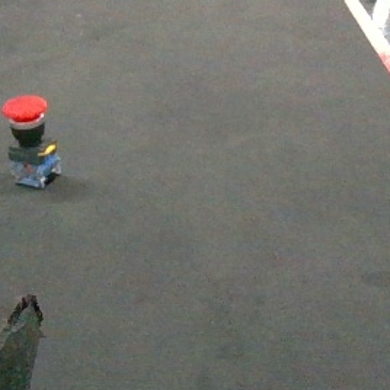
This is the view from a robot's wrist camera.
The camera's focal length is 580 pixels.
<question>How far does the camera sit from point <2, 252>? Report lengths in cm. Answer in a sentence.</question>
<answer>Measured from the camera, point <2, 252> is 46.7 centimeters away.</answer>
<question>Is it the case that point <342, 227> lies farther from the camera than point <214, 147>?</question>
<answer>No</answer>
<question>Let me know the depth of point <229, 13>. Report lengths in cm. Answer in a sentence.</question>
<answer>Point <229, 13> lies at roughly 104.9 centimeters from the camera.</answer>
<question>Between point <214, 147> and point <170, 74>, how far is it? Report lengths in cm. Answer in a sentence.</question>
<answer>Going straight from point <170, 74> to point <214, 147> covers 22.2 centimeters.</answer>
